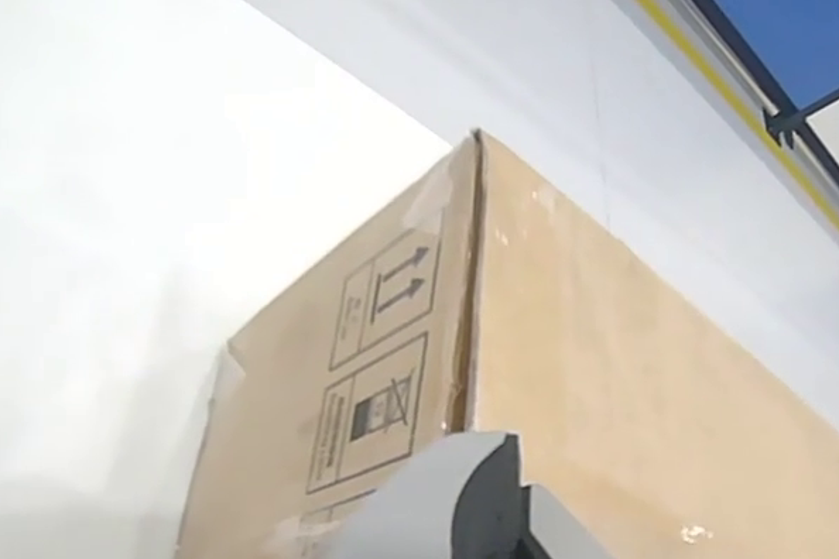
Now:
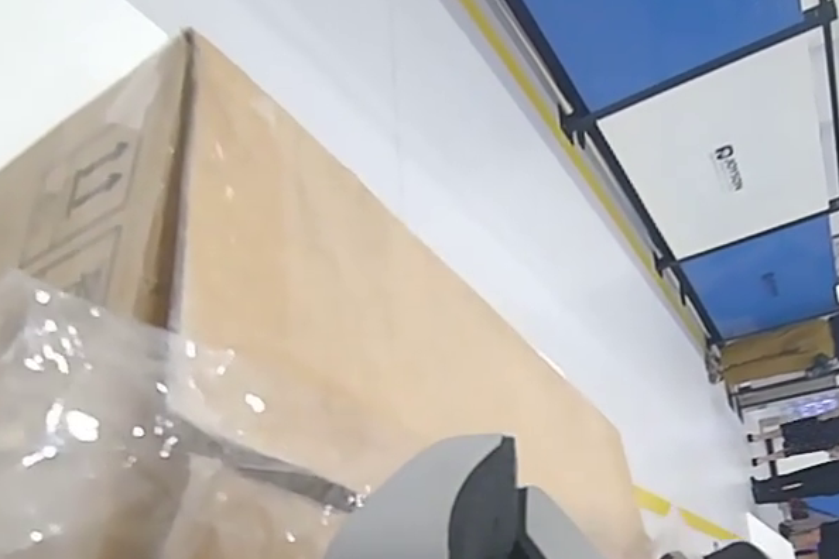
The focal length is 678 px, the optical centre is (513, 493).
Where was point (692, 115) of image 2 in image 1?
out of view
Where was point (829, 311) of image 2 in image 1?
out of view
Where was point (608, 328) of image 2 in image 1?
[831, 333]
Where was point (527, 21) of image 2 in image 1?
[727, 28]
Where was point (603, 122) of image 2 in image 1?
[814, 117]
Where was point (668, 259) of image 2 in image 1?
out of view
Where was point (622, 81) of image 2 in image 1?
[833, 72]
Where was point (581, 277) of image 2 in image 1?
[798, 282]
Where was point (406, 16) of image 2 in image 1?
[603, 47]
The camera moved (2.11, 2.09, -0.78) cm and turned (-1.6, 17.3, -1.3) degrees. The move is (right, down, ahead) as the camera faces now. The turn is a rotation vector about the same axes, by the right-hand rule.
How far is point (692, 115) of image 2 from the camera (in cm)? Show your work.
Same point in image 1: out of view, so can't triangulate
Depth by eye ≈ 296.4 cm
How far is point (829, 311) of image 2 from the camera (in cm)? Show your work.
Same point in image 1: out of view, so can't triangulate
Depth by eye ≈ 481.1 cm
